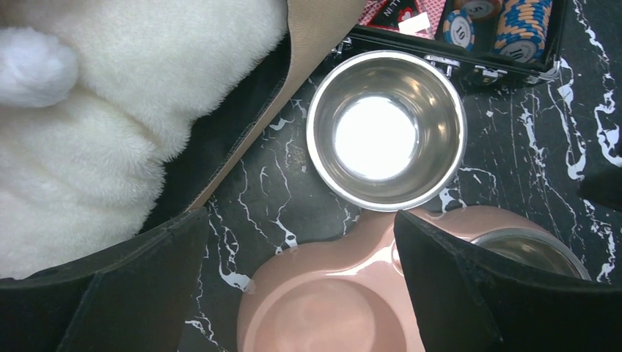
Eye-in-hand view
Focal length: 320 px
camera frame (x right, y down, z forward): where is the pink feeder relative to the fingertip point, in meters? [0.026, 0.097, 0.149]
